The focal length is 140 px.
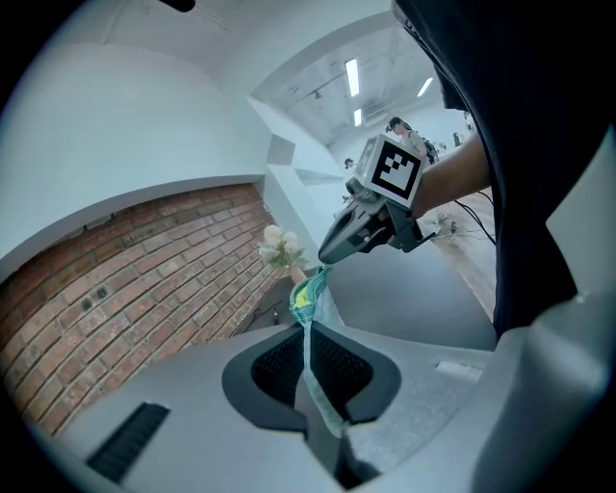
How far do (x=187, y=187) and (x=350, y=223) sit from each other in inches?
28.56

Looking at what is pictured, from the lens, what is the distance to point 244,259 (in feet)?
2.50

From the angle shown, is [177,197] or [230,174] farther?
[230,174]

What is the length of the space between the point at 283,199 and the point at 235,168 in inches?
15.40

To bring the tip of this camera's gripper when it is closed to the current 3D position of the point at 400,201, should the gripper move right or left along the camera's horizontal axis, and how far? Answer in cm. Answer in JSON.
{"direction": "right", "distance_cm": 10.1}

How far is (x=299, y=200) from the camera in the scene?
3.701 feet

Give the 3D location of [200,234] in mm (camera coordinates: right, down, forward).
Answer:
(-503, -64, 598)

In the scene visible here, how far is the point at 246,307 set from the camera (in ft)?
2.18

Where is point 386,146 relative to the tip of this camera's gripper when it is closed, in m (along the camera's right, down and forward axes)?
(0.077, -0.162, 0.016)

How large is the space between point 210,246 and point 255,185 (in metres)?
0.64

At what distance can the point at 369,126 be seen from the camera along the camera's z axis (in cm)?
345.1

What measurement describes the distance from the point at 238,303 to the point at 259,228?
19.73 inches

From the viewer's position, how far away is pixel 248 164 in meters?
0.85

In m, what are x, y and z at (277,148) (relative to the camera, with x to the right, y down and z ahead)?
(-0.221, -0.744, 0.956)

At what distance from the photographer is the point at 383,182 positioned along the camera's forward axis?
14.3 centimetres

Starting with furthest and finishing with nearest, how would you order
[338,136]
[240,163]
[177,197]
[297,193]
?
[338,136], [297,193], [240,163], [177,197]

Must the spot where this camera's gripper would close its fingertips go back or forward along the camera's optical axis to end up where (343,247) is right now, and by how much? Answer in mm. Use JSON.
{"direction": "forward", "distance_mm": 89}

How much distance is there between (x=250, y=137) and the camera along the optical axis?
0.87 meters

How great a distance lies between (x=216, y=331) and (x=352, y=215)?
26.14 inches

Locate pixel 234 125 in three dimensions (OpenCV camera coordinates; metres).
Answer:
(-0.551, -0.928, 0.841)

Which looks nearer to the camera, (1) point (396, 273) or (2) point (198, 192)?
(1) point (396, 273)

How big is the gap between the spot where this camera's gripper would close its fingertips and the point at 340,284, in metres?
0.42

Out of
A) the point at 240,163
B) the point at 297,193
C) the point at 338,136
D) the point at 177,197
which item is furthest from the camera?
the point at 338,136

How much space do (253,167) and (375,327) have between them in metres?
1.08

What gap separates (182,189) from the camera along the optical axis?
505mm

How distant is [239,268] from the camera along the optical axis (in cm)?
71.4

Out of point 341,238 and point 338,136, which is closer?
point 341,238
